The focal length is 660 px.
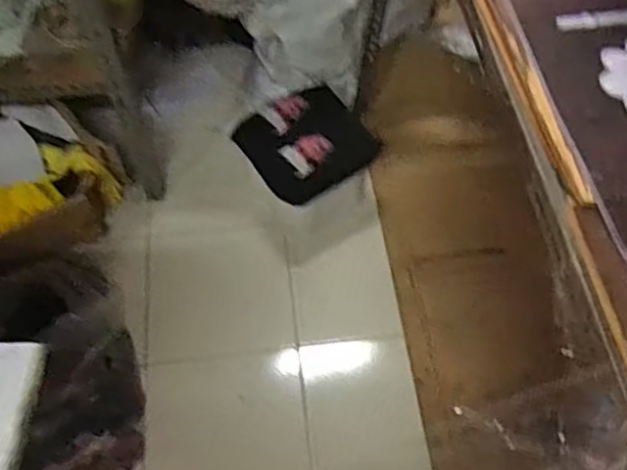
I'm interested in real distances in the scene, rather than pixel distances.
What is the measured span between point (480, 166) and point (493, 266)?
203 mm

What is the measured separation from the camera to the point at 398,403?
4.188 ft

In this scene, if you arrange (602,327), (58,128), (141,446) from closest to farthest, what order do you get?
(602,327) < (141,446) < (58,128)

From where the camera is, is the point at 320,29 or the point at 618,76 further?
the point at 320,29

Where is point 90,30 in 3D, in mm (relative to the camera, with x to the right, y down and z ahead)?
(-392, -359, 1149)

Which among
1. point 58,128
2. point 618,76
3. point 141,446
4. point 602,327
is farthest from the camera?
point 58,128

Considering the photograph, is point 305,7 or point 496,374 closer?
point 496,374

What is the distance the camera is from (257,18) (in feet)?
4.59

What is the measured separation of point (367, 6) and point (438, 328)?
68.0 centimetres

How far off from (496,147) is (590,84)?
596mm

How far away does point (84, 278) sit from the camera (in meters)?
1.37

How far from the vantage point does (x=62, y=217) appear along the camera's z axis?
4.556ft

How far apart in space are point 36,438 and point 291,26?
93.8 centimetres

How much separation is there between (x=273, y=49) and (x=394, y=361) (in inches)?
29.10

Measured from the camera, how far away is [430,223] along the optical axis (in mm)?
1379

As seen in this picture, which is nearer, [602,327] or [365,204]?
[602,327]

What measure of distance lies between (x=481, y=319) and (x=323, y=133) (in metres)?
0.50

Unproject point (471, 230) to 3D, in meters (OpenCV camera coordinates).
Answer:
(0.318, -0.009, 1.332)

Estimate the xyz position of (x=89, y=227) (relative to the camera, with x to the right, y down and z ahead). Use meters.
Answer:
(-0.491, -0.016, 1.433)

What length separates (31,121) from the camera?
1473 millimetres

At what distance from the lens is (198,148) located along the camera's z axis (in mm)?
1577

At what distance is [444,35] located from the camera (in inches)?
60.20

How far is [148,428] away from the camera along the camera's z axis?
4.015ft
